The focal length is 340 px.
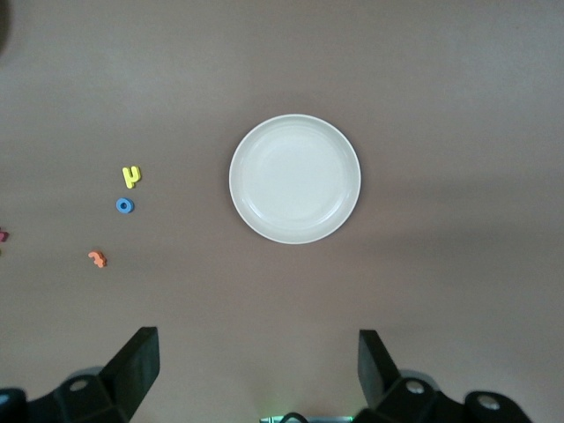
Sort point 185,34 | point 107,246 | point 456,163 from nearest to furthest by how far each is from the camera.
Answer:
point 185,34 → point 456,163 → point 107,246

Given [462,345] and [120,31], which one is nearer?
[120,31]

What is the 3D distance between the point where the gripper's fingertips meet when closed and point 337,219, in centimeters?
38.8

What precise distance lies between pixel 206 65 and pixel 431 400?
510mm

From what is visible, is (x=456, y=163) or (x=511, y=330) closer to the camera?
(x=456, y=163)

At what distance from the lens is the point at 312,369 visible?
63.2cm

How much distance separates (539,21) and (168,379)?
2.760 feet

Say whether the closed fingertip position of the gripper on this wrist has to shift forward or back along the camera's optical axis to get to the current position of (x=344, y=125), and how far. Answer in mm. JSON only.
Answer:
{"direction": "forward", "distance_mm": 351}

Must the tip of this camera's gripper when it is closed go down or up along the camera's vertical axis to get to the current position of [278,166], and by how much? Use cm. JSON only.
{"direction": "up", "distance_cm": 13.2}

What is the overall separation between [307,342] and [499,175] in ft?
1.389

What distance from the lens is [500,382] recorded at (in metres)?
0.622

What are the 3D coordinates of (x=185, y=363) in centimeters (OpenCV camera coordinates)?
(-18.7, 28.5, 64.2)

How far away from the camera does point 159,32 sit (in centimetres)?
49.1

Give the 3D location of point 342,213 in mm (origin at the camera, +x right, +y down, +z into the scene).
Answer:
(91, 1, 533)

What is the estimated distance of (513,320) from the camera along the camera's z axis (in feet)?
1.928

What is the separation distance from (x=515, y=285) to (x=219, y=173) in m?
0.528

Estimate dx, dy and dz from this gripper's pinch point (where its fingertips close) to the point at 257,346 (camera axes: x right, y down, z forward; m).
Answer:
(-0.038, 0.186, 0.461)

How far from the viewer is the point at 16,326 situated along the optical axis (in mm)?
637

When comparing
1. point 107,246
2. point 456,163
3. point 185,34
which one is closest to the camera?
point 185,34

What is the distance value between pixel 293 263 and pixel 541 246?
1.336 ft

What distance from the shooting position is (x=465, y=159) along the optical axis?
52.0 centimetres

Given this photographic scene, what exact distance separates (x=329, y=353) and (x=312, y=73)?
48.0 centimetres

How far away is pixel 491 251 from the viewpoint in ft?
1.827

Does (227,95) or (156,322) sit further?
(156,322)

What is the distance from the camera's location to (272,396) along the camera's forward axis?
653mm

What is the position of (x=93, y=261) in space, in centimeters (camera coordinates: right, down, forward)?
(-33.4, 8.5, 59.4)

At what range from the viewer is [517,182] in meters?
0.526
